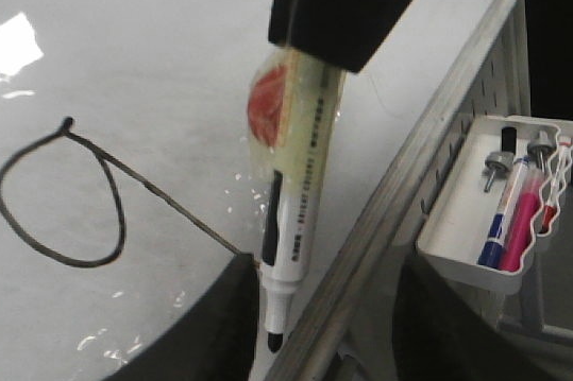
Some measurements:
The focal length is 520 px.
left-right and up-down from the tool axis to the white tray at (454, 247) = right by 5 in, down by 7 in
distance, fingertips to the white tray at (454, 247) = 14 in
